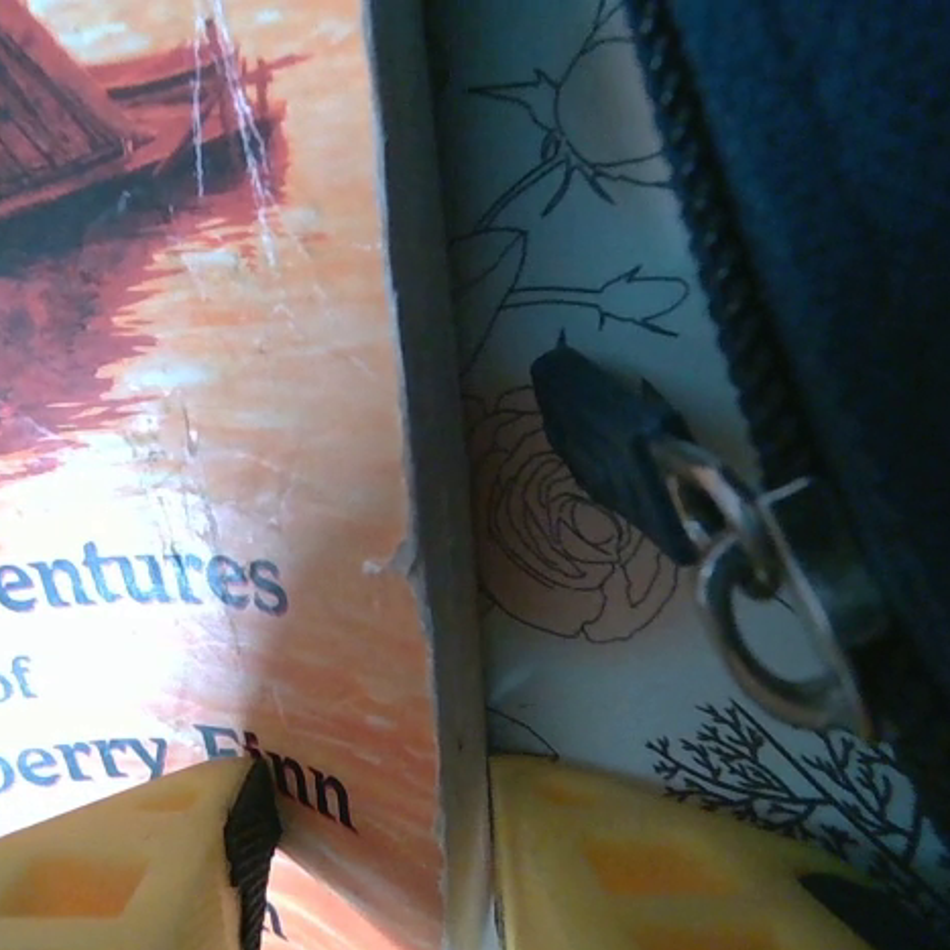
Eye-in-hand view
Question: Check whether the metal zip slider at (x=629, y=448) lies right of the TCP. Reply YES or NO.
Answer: YES

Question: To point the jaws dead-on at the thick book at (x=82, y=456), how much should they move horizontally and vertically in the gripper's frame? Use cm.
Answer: Shift 3.1 cm left and 3.8 cm up.

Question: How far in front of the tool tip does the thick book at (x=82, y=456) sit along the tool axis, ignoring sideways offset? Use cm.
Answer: Estimated 1.1 cm.

